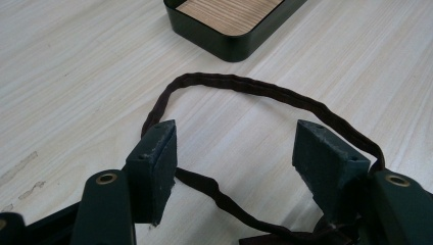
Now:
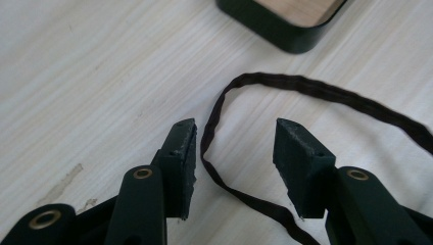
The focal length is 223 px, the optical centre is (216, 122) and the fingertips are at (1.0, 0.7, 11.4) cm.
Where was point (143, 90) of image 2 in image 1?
[103, 91]
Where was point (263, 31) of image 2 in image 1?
[208, 46]
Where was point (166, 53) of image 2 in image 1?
[127, 63]
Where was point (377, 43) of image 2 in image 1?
[299, 54]
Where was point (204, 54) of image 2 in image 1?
[158, 63]
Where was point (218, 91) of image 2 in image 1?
[166, 90]
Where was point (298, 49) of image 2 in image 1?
[235, 58]
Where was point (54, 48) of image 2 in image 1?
[32, 60]
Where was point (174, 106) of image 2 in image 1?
[127, 103]
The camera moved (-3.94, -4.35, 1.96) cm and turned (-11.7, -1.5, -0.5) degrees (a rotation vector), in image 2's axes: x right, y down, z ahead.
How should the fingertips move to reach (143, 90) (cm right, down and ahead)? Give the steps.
Match in image 1: (103, 91)
Lens distortion: small
Without the rotation = (103, 91) rotated by (11.7, 1.5, 0.5) degrees = (105, 42)
Shift in y = 42 - 90 = -48 px
Pixels from centre = 42 - 122 = -80 px
Depth = (focal length * move down - pixels from centre * move ahead) / shift = (223 * (-4.35) - (-80) * 1.96) / (-48) = (-970.05 - (-156.8)) / (-48) = -813.25 / (-48) = 16.9 cm
Right of the camera = (x - centre x) * depth / focal length = (143 - 216) * 16.9 / 223 = -5.5 cm
Down from the camera = (y - centre y) * depth / focal length = (90 - 122) * 16.9 / 223 = -2.4 cm
Offset = (right, down, depth) - fingertips = (-5.5, -2.4, 16.9) - (1.0, 0.7, 11.4) = (-6.5, -3.1, 5.5) cm
Would closing now pinch that exact spot? no
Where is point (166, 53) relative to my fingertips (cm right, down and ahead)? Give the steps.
Match in image 1: (127, 63)
Lens distortion: small
Without the rotation = (127, 63) rotated by (11.7, 1.5, 0.5) degrees = (128, 11)
Shift in y = 11 - 53 = -42 px
Pixels from centre = 11 - 122 = -111 px
Depth = (focal length * move down - pixels from centre * move ahead) / shift = (223 * (-4.35) - (-111) * 1.96) / (-42) = (-970.05 - (-217.56)) / (-42) = -752.49 / (-42) = 17.9 cm
Right of the camera = (x - centre x) * depth / focal length = (166 - 216) * 17.9 / 223 = -4.0 cm
Down from the camera = (y - centre y) * depth / focal length = (53 - 122) * 17.9 / 223 = -5.5 cm
Offset = (right, down, depth) - fingertips = (-4.0, -5.5, 17.9) - (1.0, 0.7, 11.4) = (-5.0, -6.2, 6.5) cm
Would closing now pinch that exact spot? no
